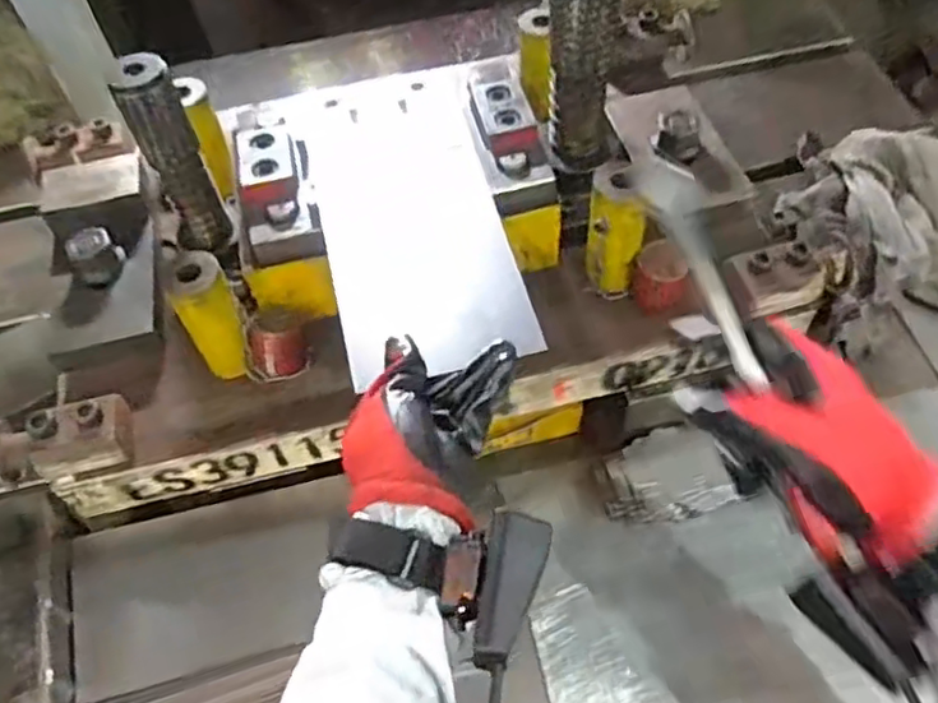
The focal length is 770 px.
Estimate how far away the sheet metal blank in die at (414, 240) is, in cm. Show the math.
Opposite edges: (387, 97), (443, 371)
True size: about 19.6 cm
Size in pixels = sqrt((443 - 387)^2 + (371 - 97)^2) = 280 px
Distance from the camera = focal length * true size / size in pixels = 770 * 19.6 / 280 = 53.9 cm
